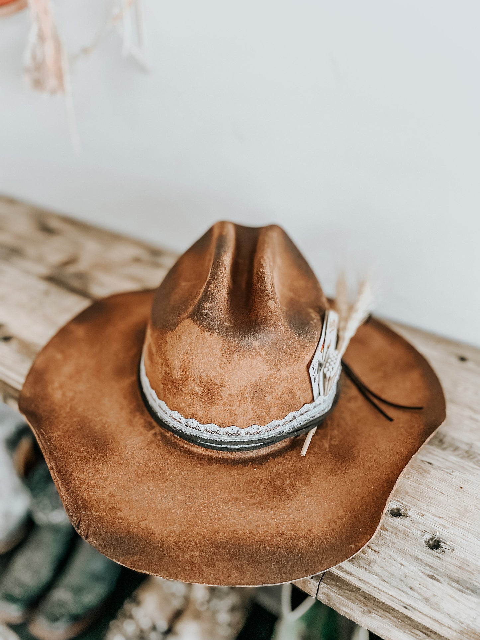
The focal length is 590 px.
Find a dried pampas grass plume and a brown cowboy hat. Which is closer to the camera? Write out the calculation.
Dried pampas grass plume: at (346, 324), depth ≈ 55.0 cm
Brown cowboy hat: at (230, 417), depth ≈ 47.4 cm
Compare the depths: 47.4 < 55.0
Answer: brown cowboy hat
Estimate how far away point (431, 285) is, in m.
0.68
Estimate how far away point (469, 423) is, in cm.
58.4
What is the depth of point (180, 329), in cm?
46.7
